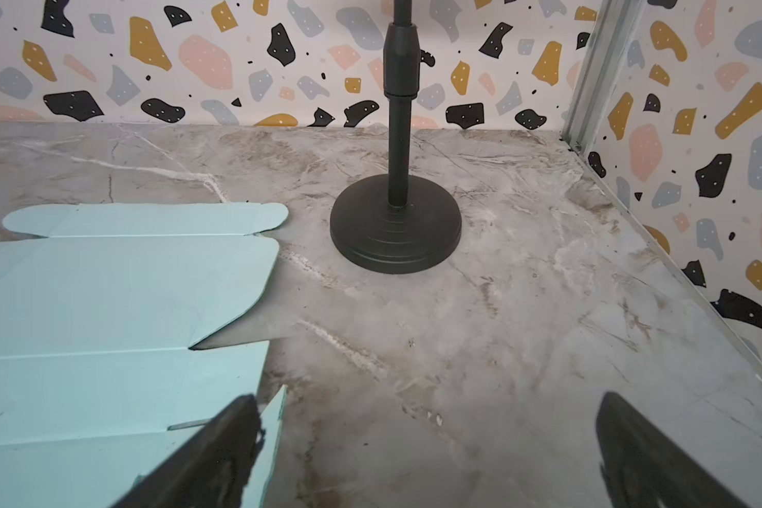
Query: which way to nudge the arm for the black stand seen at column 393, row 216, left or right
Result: Looks like left.
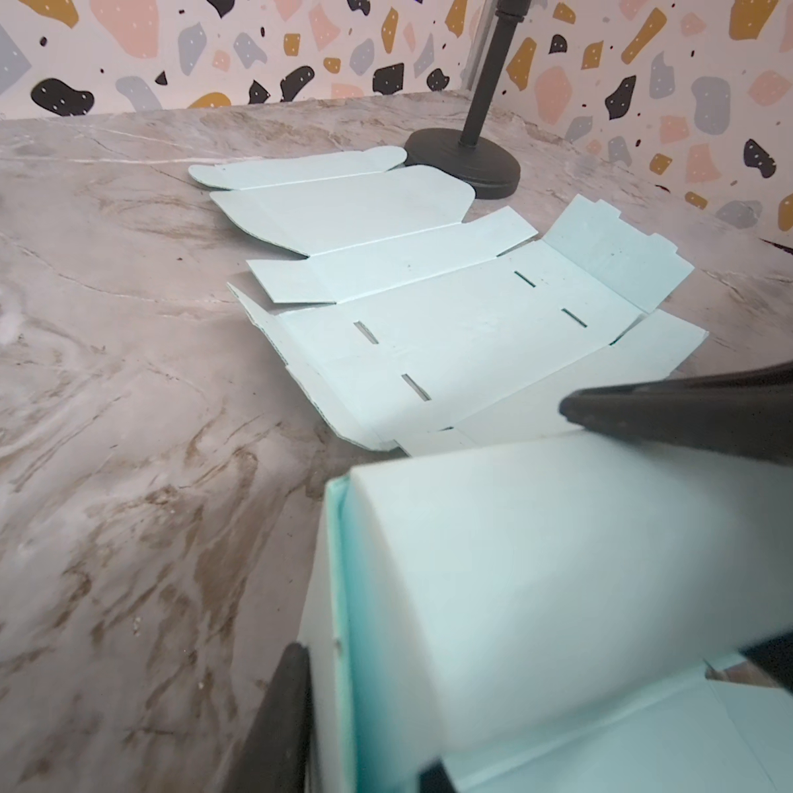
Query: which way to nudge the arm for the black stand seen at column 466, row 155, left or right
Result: Looks like right.
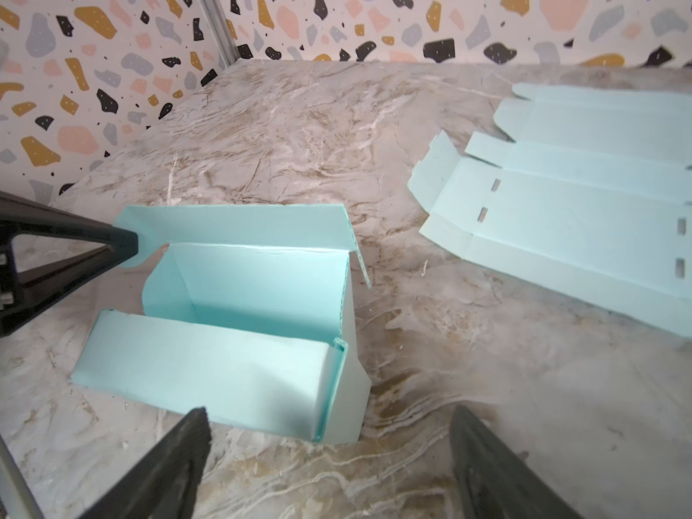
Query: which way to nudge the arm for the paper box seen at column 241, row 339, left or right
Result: Looks like left.
